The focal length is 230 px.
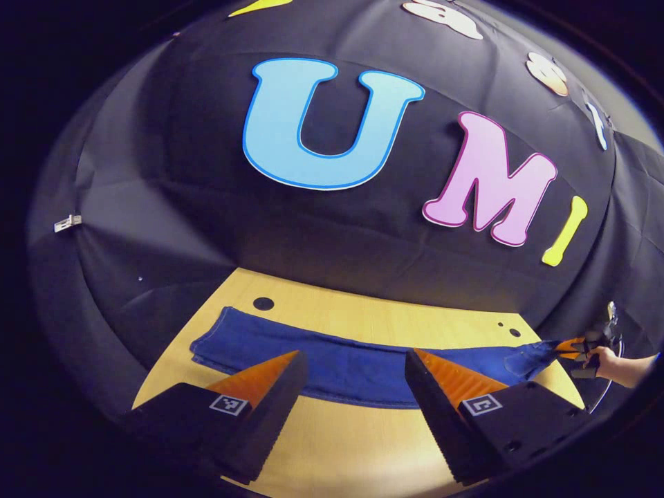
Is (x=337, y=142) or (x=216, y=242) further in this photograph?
(x=216, y=242)

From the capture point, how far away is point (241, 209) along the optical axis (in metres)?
0.462

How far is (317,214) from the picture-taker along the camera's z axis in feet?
1.455

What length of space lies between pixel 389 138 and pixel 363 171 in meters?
0.084

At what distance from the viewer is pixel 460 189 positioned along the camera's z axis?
0.353m

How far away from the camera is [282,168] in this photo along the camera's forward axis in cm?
38.7

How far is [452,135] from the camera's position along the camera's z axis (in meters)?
0.307

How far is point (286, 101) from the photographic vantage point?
31.3 cm

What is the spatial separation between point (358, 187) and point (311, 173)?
0.092 m

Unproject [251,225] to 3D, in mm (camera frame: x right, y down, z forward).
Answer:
(-187, -60, 485)

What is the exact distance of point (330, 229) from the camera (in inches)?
18.23

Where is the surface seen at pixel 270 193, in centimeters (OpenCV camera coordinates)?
(-12.8, -12.8, 42.7)

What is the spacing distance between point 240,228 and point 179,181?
217 mm

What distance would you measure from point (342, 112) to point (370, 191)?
17.8 centimetres

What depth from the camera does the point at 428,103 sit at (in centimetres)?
28.3

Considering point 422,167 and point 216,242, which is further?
point 216,242

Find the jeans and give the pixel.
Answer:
(344, 360)

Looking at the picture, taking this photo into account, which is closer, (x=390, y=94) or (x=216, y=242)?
(x=390, y=94)
